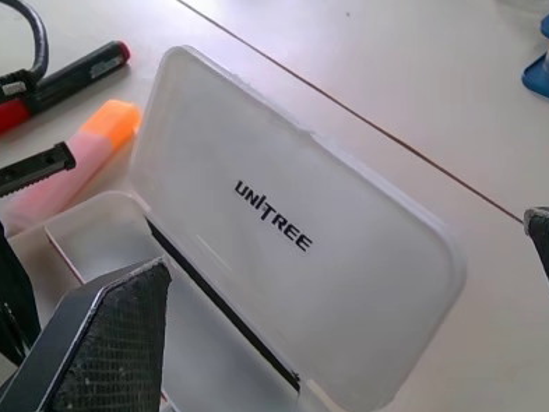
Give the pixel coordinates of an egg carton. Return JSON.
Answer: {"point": null}
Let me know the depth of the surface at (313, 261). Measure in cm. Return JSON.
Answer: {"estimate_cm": 24.1}
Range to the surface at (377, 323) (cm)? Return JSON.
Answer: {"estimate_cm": 21.9}
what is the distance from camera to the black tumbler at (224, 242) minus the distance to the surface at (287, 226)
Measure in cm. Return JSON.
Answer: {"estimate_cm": null}
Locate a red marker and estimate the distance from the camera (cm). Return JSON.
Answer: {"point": [52, 87], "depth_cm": 40.0}
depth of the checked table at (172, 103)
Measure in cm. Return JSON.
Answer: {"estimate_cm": null}
